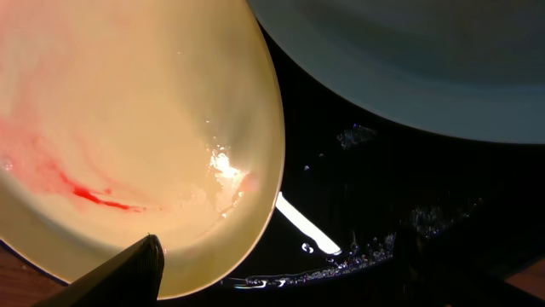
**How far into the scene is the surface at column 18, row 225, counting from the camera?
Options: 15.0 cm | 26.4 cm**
15.0 cm

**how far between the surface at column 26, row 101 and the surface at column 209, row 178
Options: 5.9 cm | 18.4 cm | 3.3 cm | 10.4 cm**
10.4 cm

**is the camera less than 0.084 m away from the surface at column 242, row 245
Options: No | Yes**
No

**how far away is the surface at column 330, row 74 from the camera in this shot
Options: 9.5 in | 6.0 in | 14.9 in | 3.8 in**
3.8 in

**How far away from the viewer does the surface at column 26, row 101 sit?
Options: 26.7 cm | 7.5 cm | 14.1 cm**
14.1 cm

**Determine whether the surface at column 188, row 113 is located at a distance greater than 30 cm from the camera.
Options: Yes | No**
No

